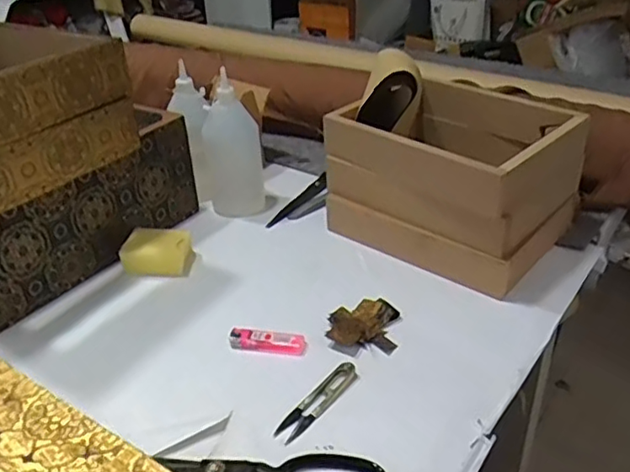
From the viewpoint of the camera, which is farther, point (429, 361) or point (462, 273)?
point (462, 273)

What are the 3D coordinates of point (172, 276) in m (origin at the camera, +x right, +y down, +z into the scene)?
(-0.169, 0.047, 0.723)

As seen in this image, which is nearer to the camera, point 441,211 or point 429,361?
point 429,361

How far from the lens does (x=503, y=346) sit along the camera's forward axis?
59.4 centimetres

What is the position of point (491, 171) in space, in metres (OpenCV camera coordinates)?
(0.173, -0.063, 0.598)

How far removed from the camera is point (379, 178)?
71.5 centimetres

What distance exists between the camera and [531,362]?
0.58 metres

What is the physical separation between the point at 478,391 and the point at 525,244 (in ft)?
0.65

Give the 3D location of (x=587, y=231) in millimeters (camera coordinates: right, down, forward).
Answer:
(340, -6, 763)

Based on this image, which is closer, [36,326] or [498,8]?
[36,326]

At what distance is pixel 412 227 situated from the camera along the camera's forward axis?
717mm

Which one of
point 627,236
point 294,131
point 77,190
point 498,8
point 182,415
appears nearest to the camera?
point 182,415

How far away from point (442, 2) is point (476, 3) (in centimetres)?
13.8

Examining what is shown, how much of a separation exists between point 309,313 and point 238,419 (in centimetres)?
15.4

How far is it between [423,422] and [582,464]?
35.76 inches

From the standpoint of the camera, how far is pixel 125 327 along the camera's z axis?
655 millimetres

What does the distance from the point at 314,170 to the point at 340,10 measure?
2.06m

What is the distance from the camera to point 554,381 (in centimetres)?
150.5

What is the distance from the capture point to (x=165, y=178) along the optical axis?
789 millimetres

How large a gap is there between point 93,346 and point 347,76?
1.789ft

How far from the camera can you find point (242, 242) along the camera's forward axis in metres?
0.79

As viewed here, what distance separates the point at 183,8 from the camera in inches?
98.01

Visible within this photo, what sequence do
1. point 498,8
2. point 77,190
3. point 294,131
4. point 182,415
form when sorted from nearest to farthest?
point 182,415 → point 77,190 → point 294,131 → point 498,8
